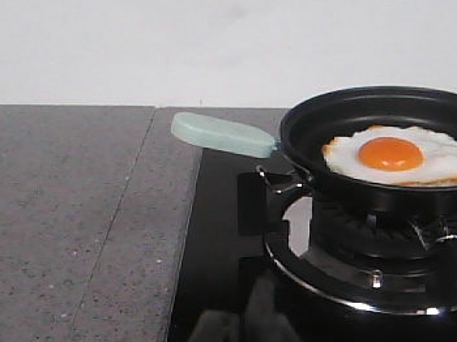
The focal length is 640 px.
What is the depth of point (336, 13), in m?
0.654
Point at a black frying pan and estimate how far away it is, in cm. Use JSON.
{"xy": [406, 200], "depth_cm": 36.5}
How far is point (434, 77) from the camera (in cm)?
69.0
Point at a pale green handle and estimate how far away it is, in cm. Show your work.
Pixel: (221, 133)
Edge pixels: (171, 124), (275, 147)
Span in pixels = √((275 − 171)² + (147 − 124)²) = 107 px
Physical span ≈ 6.4 cm
Depth = focal length × physical span / span in pixels = 640 × 6.4 / 107 = 38.3 cm
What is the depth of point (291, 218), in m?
0.473
